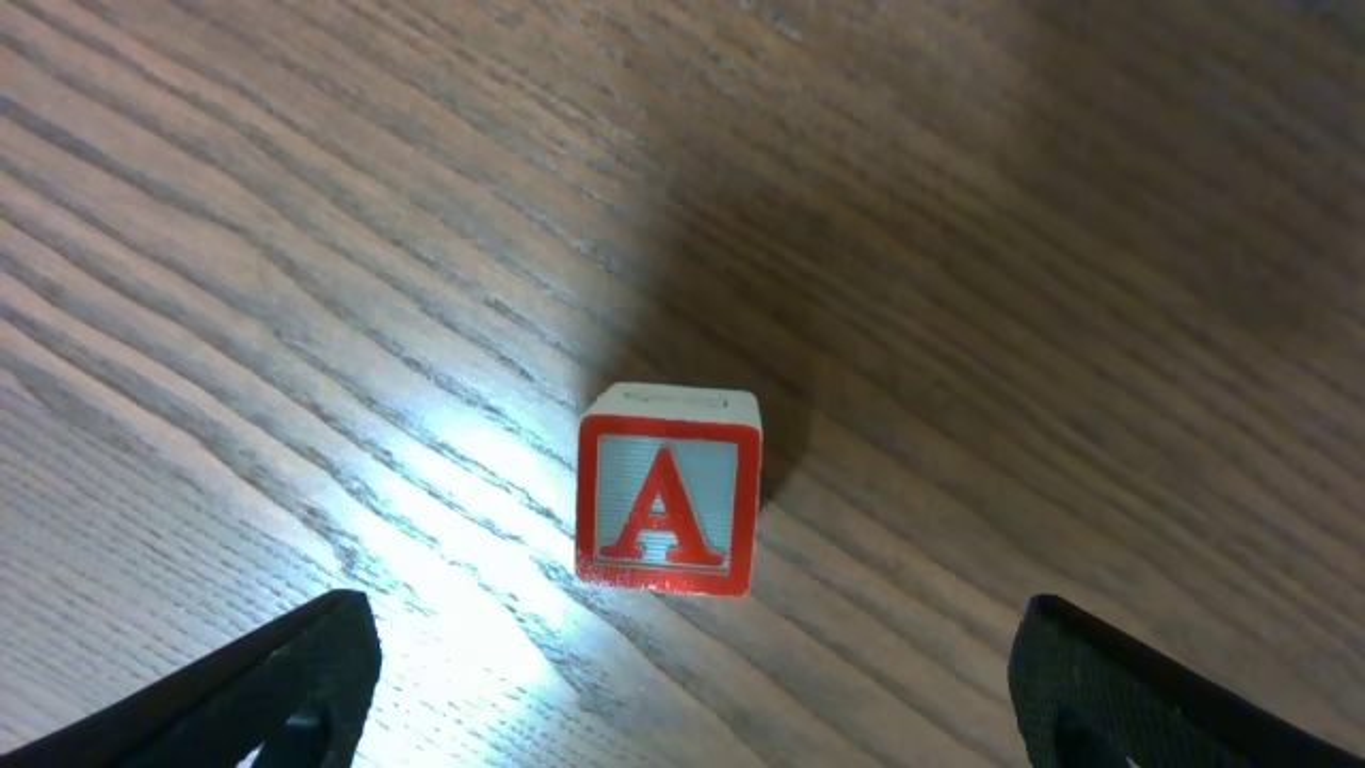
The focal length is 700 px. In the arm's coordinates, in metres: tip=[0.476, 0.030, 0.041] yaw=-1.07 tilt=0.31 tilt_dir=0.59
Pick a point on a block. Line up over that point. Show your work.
Block: pixel (670, 438)
Where the gripper would land: (684, 572)
Offset right in the picture ≈ -0.003 m
Offset up in the picture ≈ 0.022 m
Picture right, in the arm's axes = (cos(yaw), sin(yaw)) = (cos(-1.07), sin(-1.07)) = (0.480, -0.877)
Picture up, in the arm's axes = (-sin(yaw), cos(yaw)) = (0.877, 0.480)
Move = offset right · picture right + offset up · picture up = -0.003 · (0.480, -0.877) + 0.022 · (0.877, 0.480) = (0.018, 0.013) m
Goal = tip + move = (0.476, 0.030) + (0.018, 0.013) = (0.494, 0.043) m
Distance to move = √(0.018² + 0.013²) = 0.022 m
Lined up to begin with (within 0.02 m)? 0.022 ≥ 0.02, so no
